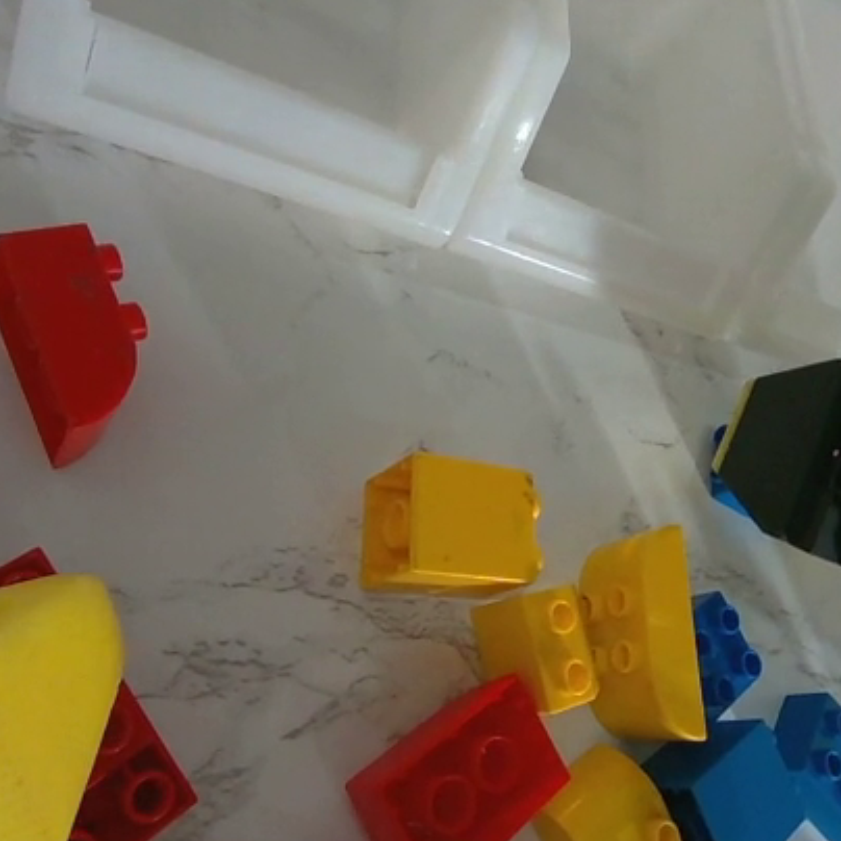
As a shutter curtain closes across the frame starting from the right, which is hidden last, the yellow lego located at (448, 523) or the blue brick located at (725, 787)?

the yellow lego

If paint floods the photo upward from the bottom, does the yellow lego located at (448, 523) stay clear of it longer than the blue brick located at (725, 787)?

yes

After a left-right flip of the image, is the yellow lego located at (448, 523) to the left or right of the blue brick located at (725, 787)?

right

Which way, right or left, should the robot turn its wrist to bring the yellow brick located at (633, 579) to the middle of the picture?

right

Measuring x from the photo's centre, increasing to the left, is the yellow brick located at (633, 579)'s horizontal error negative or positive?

negative

